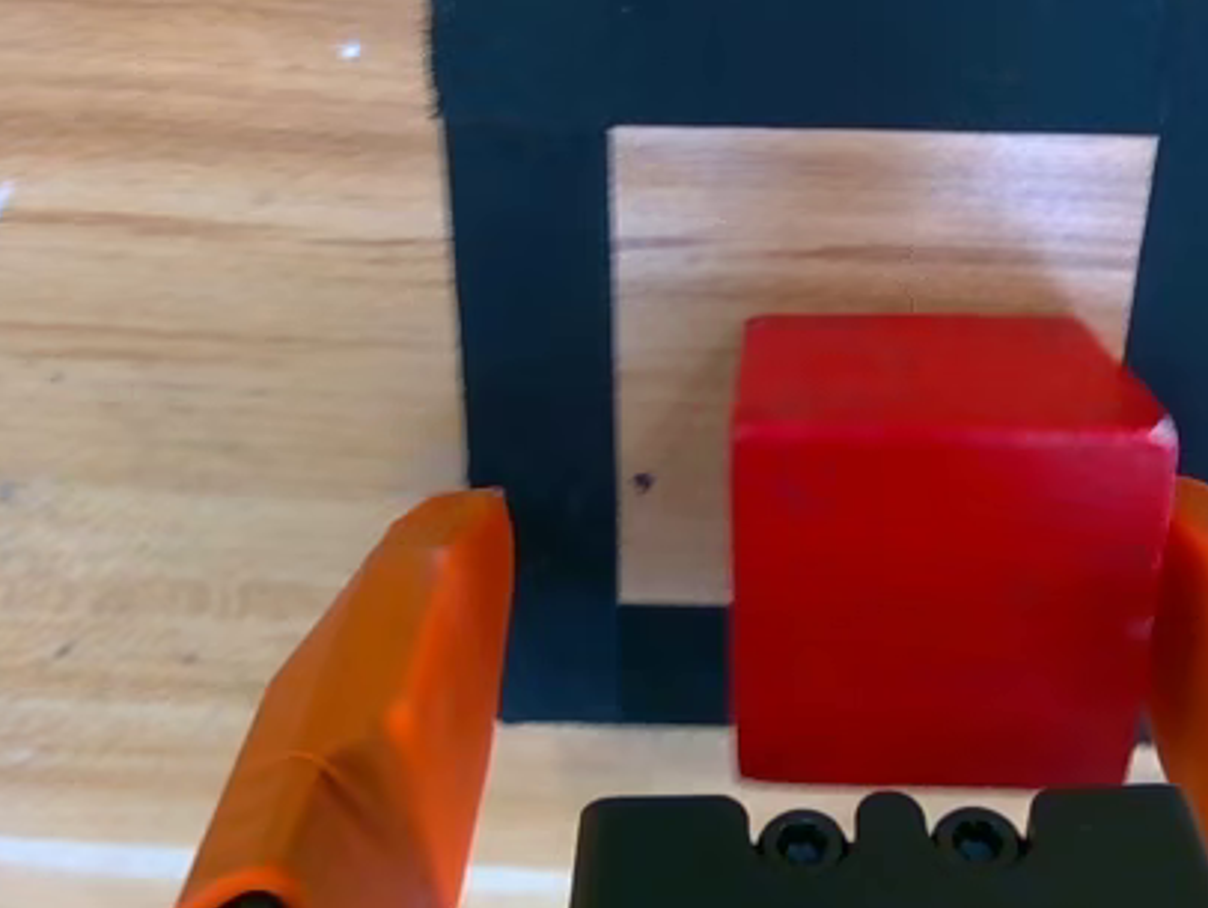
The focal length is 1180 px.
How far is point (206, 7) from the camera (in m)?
0.132
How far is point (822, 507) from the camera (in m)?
0.106
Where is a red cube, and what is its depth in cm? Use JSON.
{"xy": [956, 480], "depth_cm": 10.5}
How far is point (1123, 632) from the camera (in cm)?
11.0
